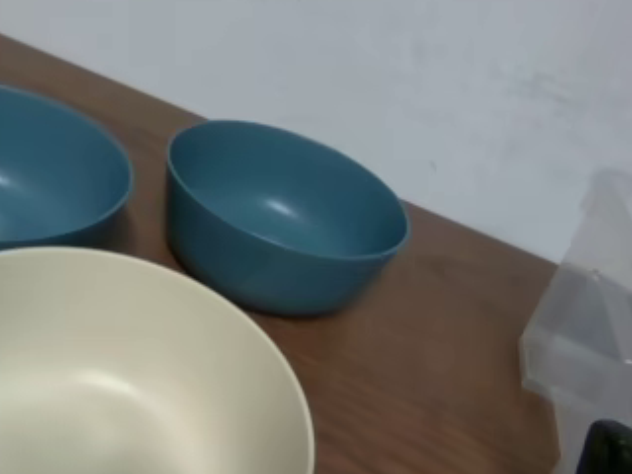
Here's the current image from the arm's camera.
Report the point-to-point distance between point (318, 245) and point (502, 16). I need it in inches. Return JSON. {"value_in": 9.6}
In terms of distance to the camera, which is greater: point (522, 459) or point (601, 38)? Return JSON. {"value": "point (601, 38)"}
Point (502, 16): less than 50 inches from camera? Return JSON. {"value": true}
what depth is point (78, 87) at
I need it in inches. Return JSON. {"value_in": 22.9}
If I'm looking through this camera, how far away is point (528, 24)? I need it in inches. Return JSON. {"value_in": 21.0}
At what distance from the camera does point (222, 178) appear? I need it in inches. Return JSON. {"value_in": 18.7}
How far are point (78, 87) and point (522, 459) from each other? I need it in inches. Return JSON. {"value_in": 18.8}
